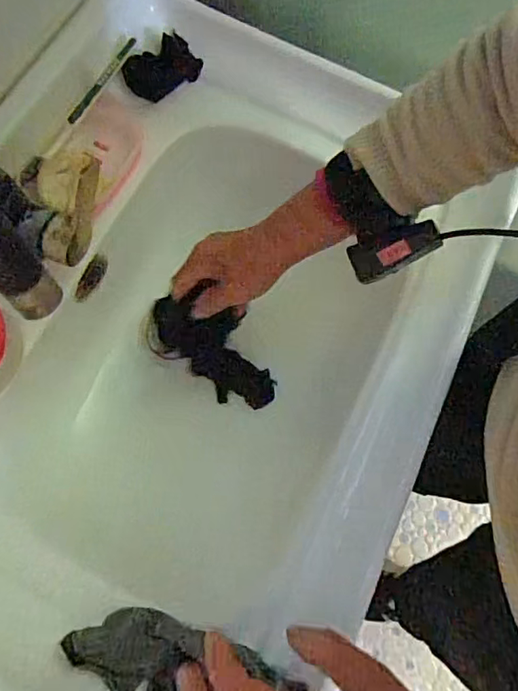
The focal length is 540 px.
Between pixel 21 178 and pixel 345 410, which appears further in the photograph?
pixel 345 410

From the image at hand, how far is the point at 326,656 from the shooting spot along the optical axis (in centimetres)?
34.8

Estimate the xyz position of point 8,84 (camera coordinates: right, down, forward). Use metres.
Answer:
(-0.240, -0.249, 0.479)

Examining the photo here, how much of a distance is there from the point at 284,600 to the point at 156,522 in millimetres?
135

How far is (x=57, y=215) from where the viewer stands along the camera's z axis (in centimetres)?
44.9

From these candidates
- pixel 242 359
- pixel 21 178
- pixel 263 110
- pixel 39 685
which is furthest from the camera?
pixel 242 359

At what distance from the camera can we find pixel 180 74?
544 mm

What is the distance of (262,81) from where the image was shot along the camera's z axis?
1.792 ft

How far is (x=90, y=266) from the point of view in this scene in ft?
1.748

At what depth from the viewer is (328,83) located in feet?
1.726

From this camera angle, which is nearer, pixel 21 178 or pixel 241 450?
pixel 21 178

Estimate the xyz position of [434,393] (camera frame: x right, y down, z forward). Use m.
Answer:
(0.157, 0.039, 0.492)

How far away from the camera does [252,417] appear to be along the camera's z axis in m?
0.597

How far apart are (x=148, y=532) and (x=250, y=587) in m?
0.103

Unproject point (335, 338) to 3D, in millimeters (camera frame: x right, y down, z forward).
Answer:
(86, -12, 613)

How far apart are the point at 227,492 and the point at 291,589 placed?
113mm

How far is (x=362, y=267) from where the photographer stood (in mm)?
414

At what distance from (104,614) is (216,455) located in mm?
166

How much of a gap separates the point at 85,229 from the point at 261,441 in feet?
0.919

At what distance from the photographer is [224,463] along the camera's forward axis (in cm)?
57.0

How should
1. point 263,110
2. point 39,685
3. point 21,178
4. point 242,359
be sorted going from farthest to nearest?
point 242,359 → point 263,110 → point 21,178 → point 39,685

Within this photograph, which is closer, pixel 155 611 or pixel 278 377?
pixel 155 611

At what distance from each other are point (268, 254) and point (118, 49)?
0.278 meters
